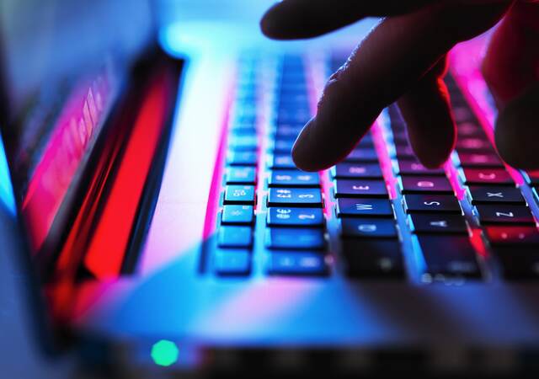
How far do you reckon the keyboard key at (448, 257) is from the backlit key at (504, 214)?

Roughly 3 cm.

Need depth of the backlit key at (504, 214) from the camera.

It's 23 cm away.

What's the camera depth reading for the keyboard key at (448, 257)?

The camera is 22 cm from the keyboard key at (448, 257).

